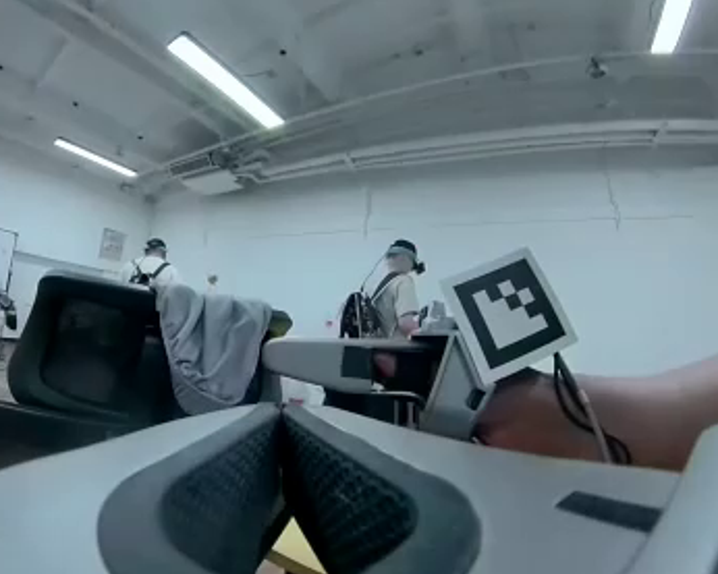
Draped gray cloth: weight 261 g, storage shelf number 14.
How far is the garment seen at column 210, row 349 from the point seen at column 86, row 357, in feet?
About 0.6 ft

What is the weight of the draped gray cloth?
The draped gray cloth weighs 261 g.

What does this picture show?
It shows a gripper's-eye view of a bright indoor workspace with a cloth draped over a dark chair back, a black-and-white marker, and two people wearing headgear in the background.

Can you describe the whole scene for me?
This is a wide-angle view of a pale-walled room with long bright ceiling lights and pipes running along the top of the wall. Two people wearing headgear and backpack-like straps are in the background, and a gray cloth hangs over a dark chair back on the left. In the foreground are the gripper's dark textured fingers, with a black-and-white square marker and a bare arm on the right.

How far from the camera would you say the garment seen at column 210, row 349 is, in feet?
About 0.8 ft

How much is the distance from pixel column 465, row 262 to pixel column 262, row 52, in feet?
About 9.8 ft

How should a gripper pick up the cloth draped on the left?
Pinch a fold and lift gently.

